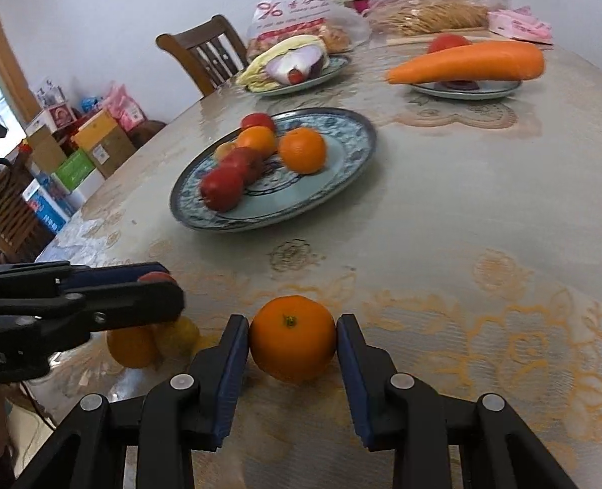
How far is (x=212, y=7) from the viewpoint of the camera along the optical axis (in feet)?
3.392

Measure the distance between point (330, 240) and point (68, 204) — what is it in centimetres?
167.4

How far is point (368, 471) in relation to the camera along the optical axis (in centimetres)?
9.0

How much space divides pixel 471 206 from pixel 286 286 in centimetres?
12.0

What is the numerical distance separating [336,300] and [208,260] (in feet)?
0.312

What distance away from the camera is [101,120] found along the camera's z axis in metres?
1.418

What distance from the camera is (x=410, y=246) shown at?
0.160 meters

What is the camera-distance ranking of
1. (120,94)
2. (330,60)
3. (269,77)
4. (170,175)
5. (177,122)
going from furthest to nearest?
(120,94), (177,122), (330,60), (269,77), (170,175)

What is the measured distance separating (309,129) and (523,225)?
0.158 metres

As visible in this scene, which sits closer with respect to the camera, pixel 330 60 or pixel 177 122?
pixel 330 60

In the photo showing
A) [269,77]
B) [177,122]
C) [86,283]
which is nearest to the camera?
[86,283]

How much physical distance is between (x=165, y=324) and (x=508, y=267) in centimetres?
17.2

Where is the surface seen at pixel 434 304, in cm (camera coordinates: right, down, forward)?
(6.2, 2.8, 13.2)

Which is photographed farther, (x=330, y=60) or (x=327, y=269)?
(x=330, y=60)

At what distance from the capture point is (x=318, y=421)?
0.111 metres

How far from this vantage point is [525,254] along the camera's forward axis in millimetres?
132

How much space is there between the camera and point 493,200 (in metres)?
0.164

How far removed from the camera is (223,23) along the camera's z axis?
0.913 m

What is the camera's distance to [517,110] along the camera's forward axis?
0.230 metres

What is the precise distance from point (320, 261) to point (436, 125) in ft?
0.568

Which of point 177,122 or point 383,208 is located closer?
point 383,208

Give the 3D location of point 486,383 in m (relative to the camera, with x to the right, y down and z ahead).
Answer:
(0.075, 0.056, 0.099)

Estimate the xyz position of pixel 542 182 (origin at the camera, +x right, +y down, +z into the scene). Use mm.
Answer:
(164, -42, 159)
